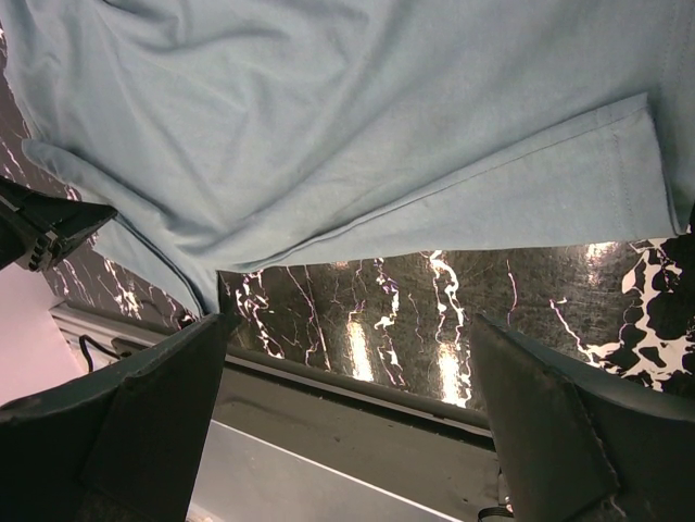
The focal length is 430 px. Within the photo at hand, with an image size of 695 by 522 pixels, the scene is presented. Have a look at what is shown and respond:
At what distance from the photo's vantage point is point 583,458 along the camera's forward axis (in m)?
0.077

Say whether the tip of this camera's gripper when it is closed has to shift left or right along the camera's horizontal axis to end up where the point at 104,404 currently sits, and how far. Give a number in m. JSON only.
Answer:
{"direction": "left", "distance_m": 0.043}

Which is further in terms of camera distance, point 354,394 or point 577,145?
point 354,394

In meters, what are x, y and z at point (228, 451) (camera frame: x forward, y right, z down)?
(0.671, -0.196, 0.295)

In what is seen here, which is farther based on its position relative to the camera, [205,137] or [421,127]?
[205,137]

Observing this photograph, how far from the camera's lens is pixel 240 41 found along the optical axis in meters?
0.308

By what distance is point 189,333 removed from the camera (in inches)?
4.69

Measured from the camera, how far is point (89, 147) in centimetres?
46.6

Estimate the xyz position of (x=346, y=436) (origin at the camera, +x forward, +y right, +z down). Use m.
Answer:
(0.477, -0.005, 0.192)

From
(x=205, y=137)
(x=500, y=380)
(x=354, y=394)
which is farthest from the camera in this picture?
(x=354, y=394)

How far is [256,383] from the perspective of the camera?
20.64 inches

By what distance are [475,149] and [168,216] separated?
0.332m

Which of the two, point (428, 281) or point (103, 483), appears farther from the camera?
point (428, 281)

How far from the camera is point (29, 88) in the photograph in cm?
46.8

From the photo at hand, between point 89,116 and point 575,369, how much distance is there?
1.671 feet

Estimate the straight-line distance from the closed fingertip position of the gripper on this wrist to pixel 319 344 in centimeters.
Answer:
28.8

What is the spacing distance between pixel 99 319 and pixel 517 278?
2.200 ft

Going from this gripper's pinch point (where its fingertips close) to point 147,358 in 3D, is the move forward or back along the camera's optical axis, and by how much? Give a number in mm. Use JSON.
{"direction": "back", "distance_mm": 49}

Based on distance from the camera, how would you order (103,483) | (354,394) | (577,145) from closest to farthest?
(103,483), (577,145), (354,394)

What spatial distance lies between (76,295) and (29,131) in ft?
0.938

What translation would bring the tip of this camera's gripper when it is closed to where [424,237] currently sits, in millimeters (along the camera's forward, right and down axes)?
(150, 53, -39)

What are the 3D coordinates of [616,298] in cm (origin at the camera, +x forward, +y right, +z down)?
(26.0, 16.3, 2.0)

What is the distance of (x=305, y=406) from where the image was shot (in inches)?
19.41

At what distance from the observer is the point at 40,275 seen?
76.5 centimetres

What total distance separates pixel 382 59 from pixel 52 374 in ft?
2.883

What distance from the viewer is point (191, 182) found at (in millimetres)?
406

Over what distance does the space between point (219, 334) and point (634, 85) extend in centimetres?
22.4
